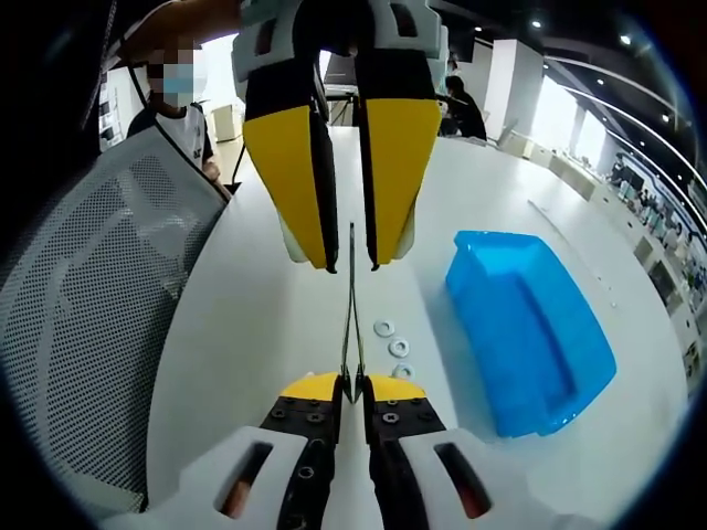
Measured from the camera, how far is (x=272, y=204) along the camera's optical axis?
0.952 feet

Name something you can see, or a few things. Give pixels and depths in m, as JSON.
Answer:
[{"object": "person", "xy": [182, 122], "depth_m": 0.482}, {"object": "thin metal tweezers", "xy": [351, 309], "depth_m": 0.182}, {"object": "blue container", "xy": [530, 320], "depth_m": 0.178}]

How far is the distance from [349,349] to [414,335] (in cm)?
5.1

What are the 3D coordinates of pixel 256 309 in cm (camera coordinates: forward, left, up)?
(17.7, 8.1, -3.2)

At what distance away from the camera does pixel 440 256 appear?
23.7 cm

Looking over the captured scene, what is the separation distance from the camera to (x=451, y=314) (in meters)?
0.19

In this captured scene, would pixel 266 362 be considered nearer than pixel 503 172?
Yes

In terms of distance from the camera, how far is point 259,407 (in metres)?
0.12

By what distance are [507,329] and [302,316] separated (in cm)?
14.8

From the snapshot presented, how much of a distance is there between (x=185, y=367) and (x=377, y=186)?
7.14 inches

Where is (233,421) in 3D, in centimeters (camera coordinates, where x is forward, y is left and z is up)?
(11.2, 7.9, -9.8)

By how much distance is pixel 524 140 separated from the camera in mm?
2366

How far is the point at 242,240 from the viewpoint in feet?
0.78

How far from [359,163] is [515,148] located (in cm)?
354.3

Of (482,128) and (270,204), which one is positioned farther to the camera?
(482,128)

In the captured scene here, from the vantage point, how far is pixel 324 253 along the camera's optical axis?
6.3cm

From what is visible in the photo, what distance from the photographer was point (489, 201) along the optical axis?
0.35 m

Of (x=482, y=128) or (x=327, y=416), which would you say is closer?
(x=327, y=416)
